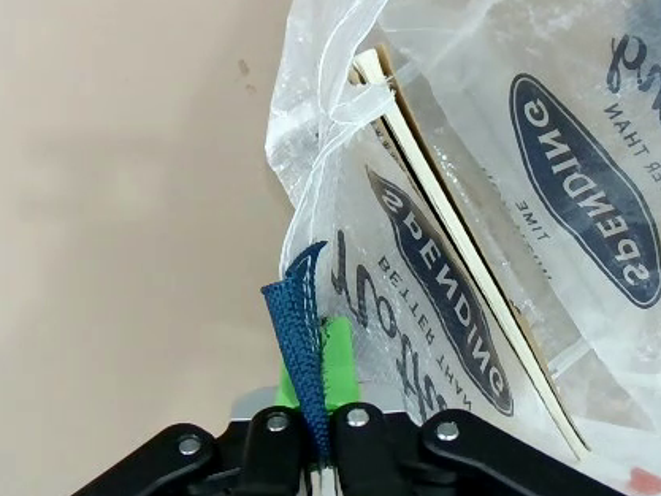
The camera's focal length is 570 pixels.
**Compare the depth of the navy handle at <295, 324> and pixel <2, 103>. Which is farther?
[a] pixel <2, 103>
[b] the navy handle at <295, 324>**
a

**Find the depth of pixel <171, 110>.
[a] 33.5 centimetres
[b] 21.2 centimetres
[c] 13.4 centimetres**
a

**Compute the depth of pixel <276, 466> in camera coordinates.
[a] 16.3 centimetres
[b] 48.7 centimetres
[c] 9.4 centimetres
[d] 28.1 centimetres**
c

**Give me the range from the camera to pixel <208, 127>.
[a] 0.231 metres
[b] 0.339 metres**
b

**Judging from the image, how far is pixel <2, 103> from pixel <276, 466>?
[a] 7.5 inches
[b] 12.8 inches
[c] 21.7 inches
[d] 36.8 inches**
b

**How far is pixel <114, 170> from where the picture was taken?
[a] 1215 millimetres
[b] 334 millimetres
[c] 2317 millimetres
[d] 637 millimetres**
b

